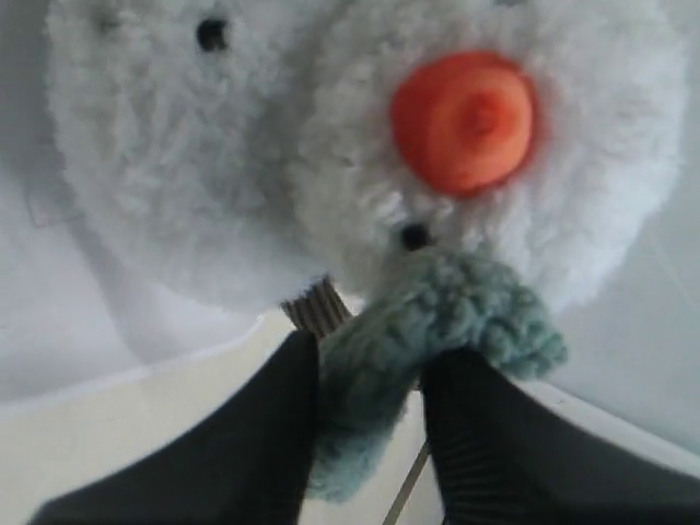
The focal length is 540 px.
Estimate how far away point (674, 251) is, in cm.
54.7
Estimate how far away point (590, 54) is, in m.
0.102
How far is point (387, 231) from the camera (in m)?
0.111
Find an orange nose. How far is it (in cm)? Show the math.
Pixel: (463, 114)
Edges: (399, 149), (533, 95)
Span in pixels = sqrt((533 - 399)^2 + (149 - 95)^2) = 144 px
Actual span ≈ 2.7 cm
Depth = focal length * actual span / span in pixels = 540 * 2.7 / 144 = 10.1 cm
